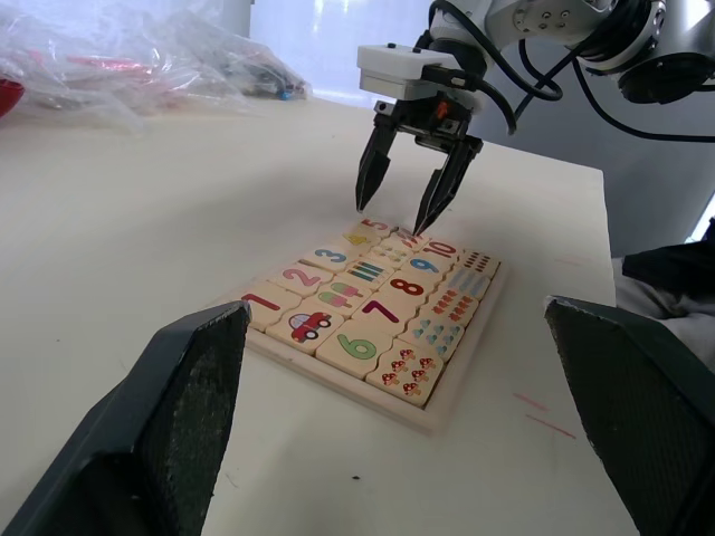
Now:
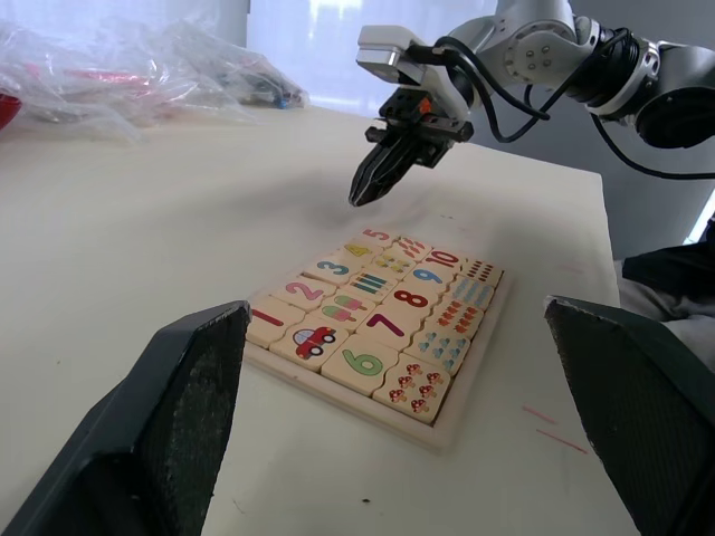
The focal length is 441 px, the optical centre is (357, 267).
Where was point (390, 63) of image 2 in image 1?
moved
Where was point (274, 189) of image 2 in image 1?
[274, 178]
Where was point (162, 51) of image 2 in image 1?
[165, 40]
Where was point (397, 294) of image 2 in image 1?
[393, 282]
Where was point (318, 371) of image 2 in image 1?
[313, 354]
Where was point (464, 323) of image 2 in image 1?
[458, 311]
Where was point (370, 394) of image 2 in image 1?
[363, 377]
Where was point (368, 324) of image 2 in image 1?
[363, 310]
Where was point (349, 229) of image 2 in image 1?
[347, 219]
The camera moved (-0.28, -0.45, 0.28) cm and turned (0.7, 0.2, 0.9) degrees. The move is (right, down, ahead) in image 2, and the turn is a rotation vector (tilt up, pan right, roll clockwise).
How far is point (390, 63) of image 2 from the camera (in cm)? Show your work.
Same point in image 1: it moved, so can't triangulate
Estimated depth ≈ 30.8 cm
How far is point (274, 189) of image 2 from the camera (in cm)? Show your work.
Same point in image 1: (274, 178)
Lens distortion: small
Without the rotation = (274, 178) rotated by (-0.7, -0.2, -0.9) degrees = (271, 185)
Disparity in y = 185 − 189 = -4 px, too small to triangulate
Estimated depth ≈ 42.3 cm
